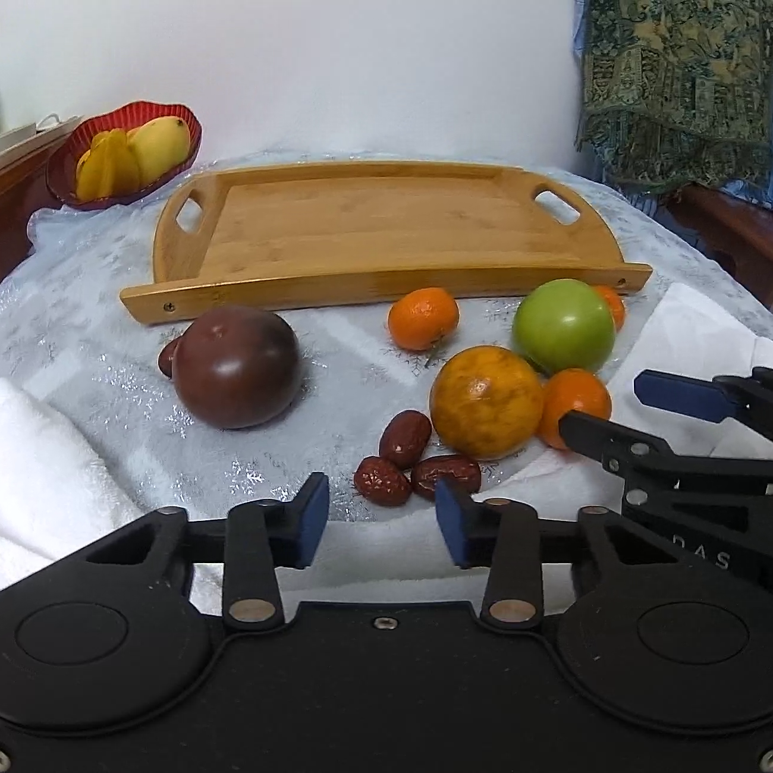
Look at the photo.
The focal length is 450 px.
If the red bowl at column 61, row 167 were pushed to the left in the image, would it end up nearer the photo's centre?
No
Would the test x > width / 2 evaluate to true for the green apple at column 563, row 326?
Yes
